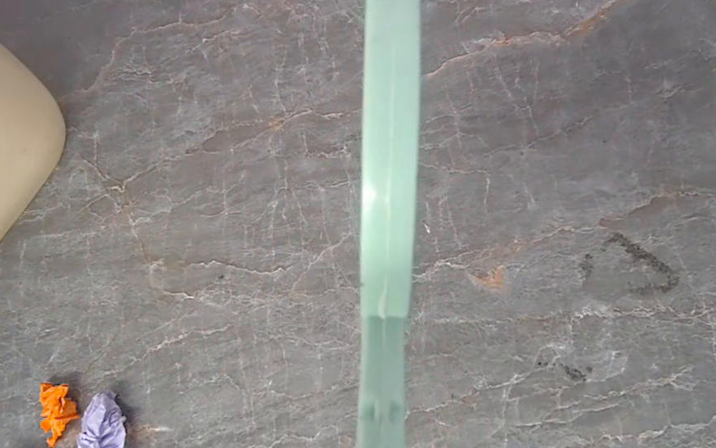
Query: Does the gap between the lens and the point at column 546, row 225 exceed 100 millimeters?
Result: Yes.
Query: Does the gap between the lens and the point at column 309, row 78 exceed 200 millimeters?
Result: Yes.
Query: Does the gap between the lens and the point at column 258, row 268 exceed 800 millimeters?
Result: No.
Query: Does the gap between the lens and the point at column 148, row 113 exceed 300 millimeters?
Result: Yes.
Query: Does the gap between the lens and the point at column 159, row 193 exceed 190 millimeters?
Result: Yes.
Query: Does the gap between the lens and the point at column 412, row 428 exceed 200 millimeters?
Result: Yes.
